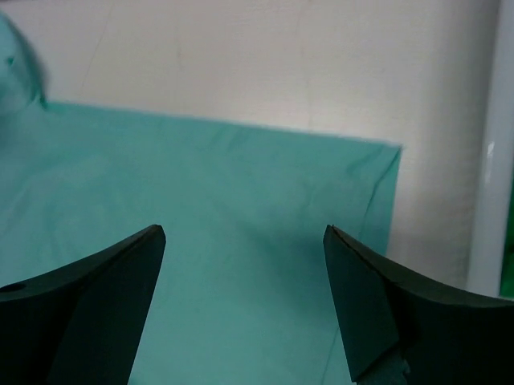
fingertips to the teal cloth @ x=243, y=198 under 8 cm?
Nope.
